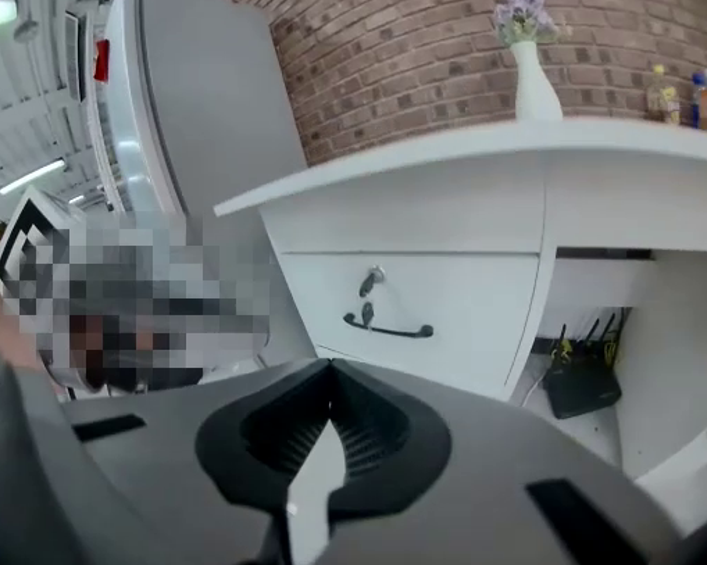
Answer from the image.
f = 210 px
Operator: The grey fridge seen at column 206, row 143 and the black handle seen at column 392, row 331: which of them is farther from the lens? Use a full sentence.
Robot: Checking the grey fridge seen at column 206, row 143 against the black handle seen at column 392, row 331, the farther from the camera turns out to be the grey fridge.
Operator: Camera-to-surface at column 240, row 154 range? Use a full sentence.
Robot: The scene depth at the surface at column 240, row 154 is 467 millimeters.
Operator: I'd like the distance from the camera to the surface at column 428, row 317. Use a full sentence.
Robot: The depth of the surface at column 428, row 317 is 224 millimeters.
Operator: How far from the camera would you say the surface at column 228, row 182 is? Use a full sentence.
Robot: The picture puts the surface at column 228, row 182 at a depth of 452 millimeters.
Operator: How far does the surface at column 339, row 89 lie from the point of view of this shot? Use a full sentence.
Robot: The surface at column 339, row 89 has a depth from the camera of 543 millimeters.
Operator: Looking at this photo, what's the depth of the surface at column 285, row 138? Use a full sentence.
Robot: Measured from the camera, the surface at column 285, row 138 is 596 millimeters away.
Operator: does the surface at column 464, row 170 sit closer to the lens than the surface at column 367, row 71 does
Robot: Yes
